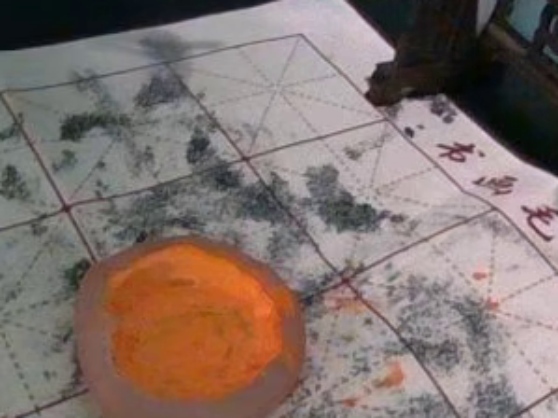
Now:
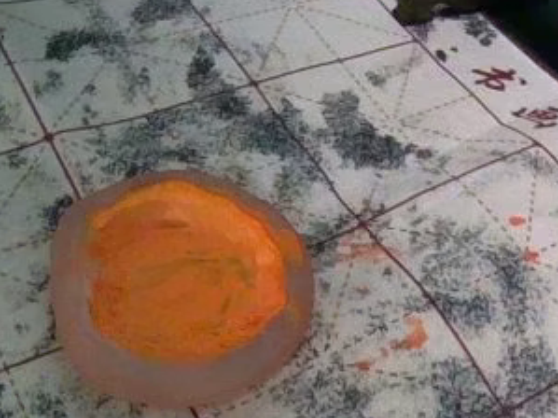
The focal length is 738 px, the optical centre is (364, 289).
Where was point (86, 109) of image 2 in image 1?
[98, 183]
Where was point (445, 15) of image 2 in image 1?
[412, 97]
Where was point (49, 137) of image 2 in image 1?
[67, 208]
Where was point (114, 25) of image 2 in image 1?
[120, 108]
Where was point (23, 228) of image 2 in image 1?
[46, 288]
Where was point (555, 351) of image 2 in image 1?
[515, 387]
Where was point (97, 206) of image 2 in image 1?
[114, 268]
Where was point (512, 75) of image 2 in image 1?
[472, 149]
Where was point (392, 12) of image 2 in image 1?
[365, 94]
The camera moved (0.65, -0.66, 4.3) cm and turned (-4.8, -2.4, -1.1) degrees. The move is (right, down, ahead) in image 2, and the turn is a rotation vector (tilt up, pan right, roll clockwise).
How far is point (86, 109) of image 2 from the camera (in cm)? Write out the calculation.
In image 1: (98, 183)
Lens distortion: small
Without the rotation = (98, 183) rotated by (4.8, 2.4, 1.1) degrees = (131, 116)
Disparity in x = 131 - 86 = 45 px
Pixels from centre = 131 - 364 = -233 px
Depth = (focal length × move right - pixels from centre × move ahead) / disparity = (738 × 0.65 - (-233) × 4.3) / 45 = (479.7 - (-1001.9)) / 45 = 1481.6 / 45 = 32.9 cm
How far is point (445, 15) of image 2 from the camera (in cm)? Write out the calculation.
In image 1: (412, 97)
Lens distortion: small
Without the rotation = (412, 97) rotated by (4.8, 2.4, 1.1) degrees = (449, 30)
Disparity in y = 30 - 15 = 15 px
Pixels from centre = 30 - 289 = -259 px
Depth = (focal length × move down - pixels from centre × move ahead) / disparity = (738 × (-0.66) - (-259) × 4.3) / 15 = (-487.08 - (-1113.7)) / 15 = 626.62 / 15 = 41.8 cm
